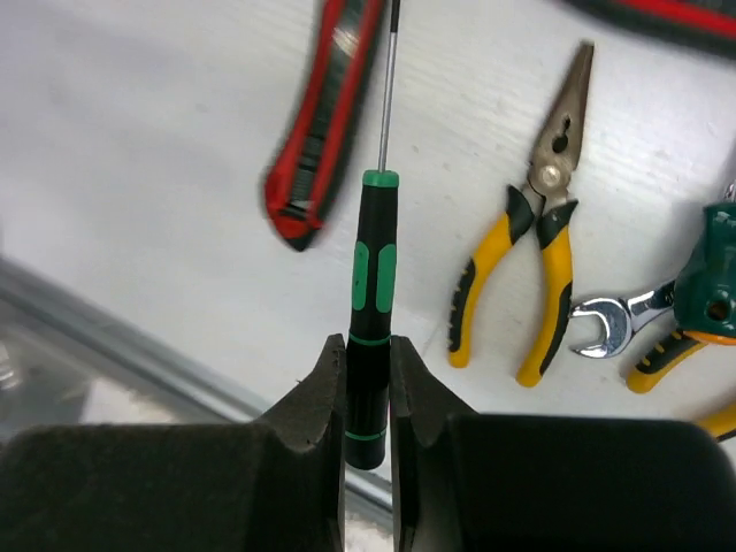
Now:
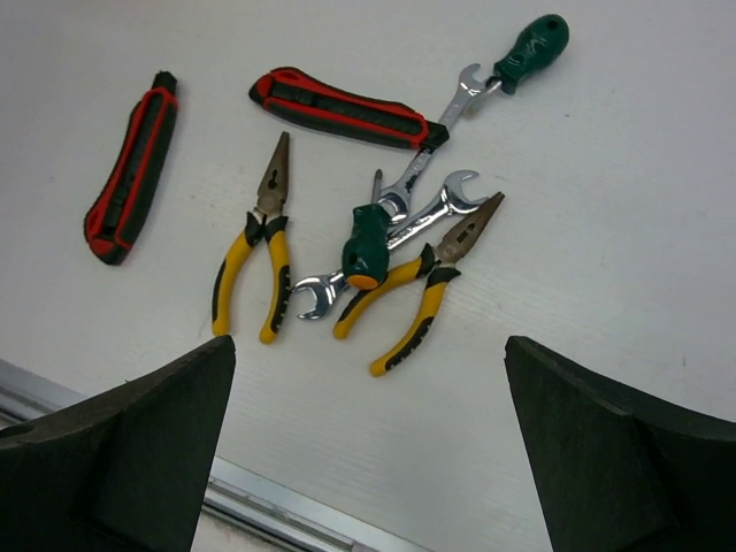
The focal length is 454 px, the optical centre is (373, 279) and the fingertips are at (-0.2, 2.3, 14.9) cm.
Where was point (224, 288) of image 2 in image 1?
[471, 304]
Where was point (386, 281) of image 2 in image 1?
out of view
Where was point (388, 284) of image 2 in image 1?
out of view
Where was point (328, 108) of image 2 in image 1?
out of view
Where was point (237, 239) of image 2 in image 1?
[492, 230]
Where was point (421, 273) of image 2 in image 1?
out of view
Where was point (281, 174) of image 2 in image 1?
[576, 125]
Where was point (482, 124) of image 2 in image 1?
out of view
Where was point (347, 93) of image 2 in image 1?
out of view
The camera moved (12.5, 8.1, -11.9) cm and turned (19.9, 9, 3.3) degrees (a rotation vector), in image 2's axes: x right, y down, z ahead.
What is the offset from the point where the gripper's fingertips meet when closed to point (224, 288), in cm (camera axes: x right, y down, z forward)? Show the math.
Match in image 1: (471, 304)
Lens distortion: small
Corrected for the turn = (471, 304) rotated by (-19.9, -9, -3.3) degrees = (409, 466)
Shift in x = 409 - 224 = 185 px
Pixels from centre = 409 - 373 = 36 px
Depth = (focal length * move right - pixels from centre * move ahead) / shift = (454 * 12.5 - 36 * (-11.9)) / 185 = (5675 - (-428.4)) / 185 = 6103.4 / 185 = 33.0 cm
Right of the camera = (x - centre x) * depth / focal length = (224 - 373) * 33.0 / 454 = -10.8 cm
Down from the camera = (y - centre y) * depth / focal length = (288 - 279) * 33.0 / 454 = 0.7 cm
Offset = (right, down, depth) - fingertips = (-10.8, 0.7, 33.0) - (-0.2, 2.3, 14.9) = (-10.6, -1.6, 18.1) cm
Is that point where the fingertips would close? no
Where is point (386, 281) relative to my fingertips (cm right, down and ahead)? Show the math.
Match in image 1: out of view, so can't triangulate
Estimated depth: about 32.4 cm
Right of the camera = (x - centre x) * depth / focal length = (386 - 373) * 32.4 / 454 = 0.9 cm
Down from the camera = (y - centre y) * depth / focal length = (281 - 279) * 32.4 / 454 = 0.1 cm
Offset = (right, down, depth) - fingertips = (0.9, 0.1, 32.4) - (-0.2, 2.3, 14.9) = (1.1, -2.2, 17.5) cm
Is that point where the fingertips would close? no
